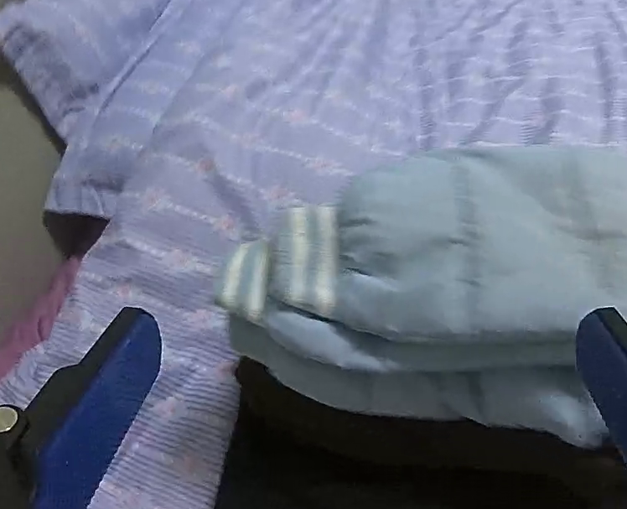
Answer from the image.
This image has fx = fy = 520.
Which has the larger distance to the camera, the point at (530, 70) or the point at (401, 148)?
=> point at (530, 70)
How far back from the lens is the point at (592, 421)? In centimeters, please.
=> 22.9
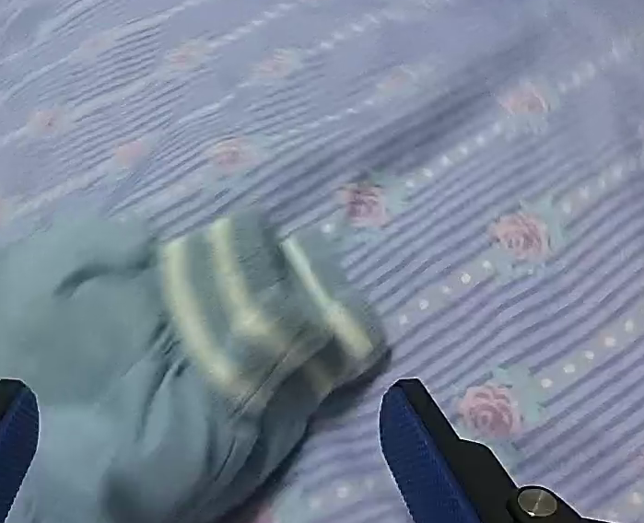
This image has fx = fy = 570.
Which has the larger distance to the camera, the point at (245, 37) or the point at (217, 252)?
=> point at (245, 37)
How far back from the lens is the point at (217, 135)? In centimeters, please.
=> 26.2
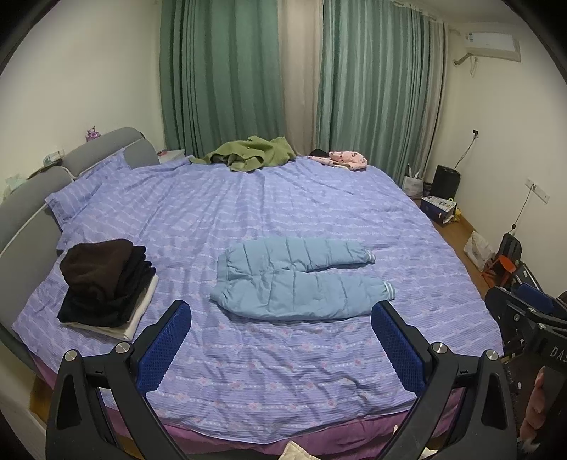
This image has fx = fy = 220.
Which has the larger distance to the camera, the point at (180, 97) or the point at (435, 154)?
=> point at (435, 154)
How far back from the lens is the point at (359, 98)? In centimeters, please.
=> 181.4
